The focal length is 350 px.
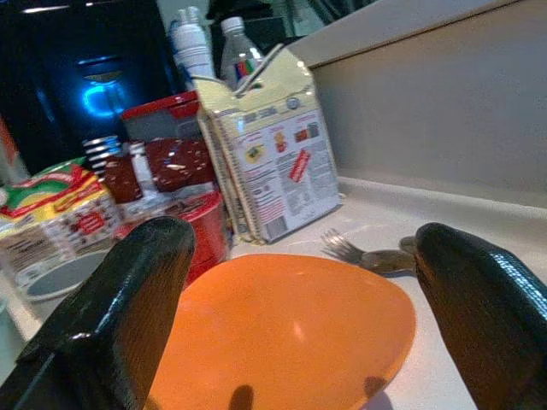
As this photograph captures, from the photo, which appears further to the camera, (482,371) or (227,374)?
(227,374)

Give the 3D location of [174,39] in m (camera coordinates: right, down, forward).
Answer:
(-0.184, -0.301, 0.620)

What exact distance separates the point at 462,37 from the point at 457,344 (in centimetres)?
31.5

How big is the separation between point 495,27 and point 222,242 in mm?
348

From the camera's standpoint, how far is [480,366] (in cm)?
7.0

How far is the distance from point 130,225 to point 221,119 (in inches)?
7.37

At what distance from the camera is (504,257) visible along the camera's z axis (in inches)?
2.76

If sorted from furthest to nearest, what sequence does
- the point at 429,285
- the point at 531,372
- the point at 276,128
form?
the point at 276,128
the point at 429,285
the point at 531,372

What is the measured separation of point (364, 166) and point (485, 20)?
23.7cm

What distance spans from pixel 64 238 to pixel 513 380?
1.609 feet

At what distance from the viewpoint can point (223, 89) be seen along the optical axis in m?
0.458

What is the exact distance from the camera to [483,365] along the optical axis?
69 millimetres

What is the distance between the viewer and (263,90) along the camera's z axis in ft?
1.550

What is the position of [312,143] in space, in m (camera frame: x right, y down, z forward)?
(0.049, -0.085, 0.473)

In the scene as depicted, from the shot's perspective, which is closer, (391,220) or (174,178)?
(391,220)

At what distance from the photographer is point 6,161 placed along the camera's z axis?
557mm

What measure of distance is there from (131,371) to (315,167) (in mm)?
432

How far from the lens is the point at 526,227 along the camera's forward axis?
309 mm

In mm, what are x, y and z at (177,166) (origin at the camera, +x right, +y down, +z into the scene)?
(-140, -56, 487)

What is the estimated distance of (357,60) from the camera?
422 mm

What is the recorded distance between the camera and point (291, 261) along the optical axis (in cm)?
37.7

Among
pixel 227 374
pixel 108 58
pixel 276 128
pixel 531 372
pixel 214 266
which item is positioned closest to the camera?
pixel 531 372

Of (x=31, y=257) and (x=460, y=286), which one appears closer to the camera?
(x=460, y=286)
